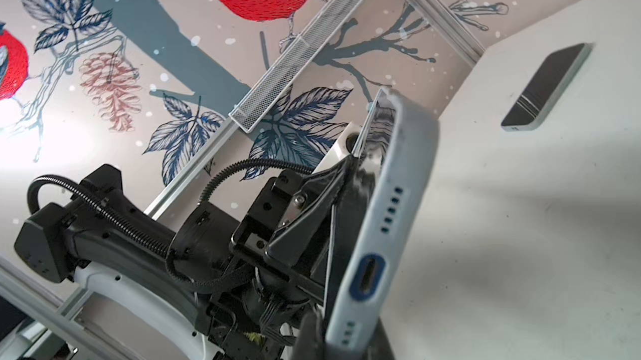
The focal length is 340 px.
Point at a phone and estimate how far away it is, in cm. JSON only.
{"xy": [558, 68], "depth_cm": 50.1}
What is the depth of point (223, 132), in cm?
73.8
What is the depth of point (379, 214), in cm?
7.3
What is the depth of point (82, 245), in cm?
34.0
